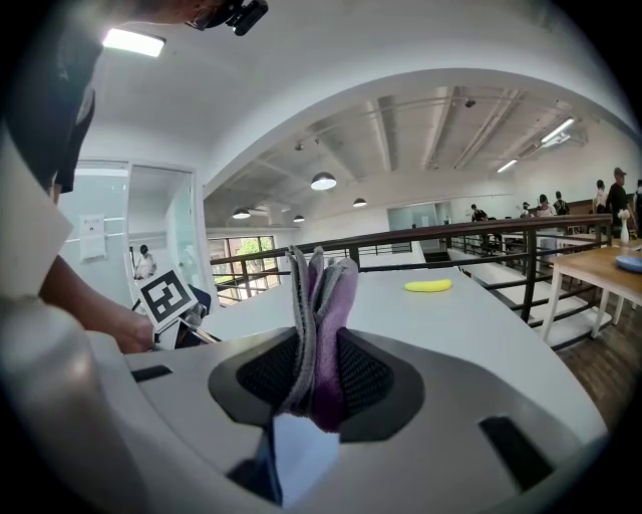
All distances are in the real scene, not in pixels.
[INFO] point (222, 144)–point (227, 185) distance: 332 cm
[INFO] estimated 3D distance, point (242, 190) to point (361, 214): 510 cm
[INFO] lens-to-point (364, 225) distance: 665 cm
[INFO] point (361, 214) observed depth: 663 cm
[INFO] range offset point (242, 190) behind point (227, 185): 75 cm
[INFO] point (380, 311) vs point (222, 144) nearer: point (380, 311)
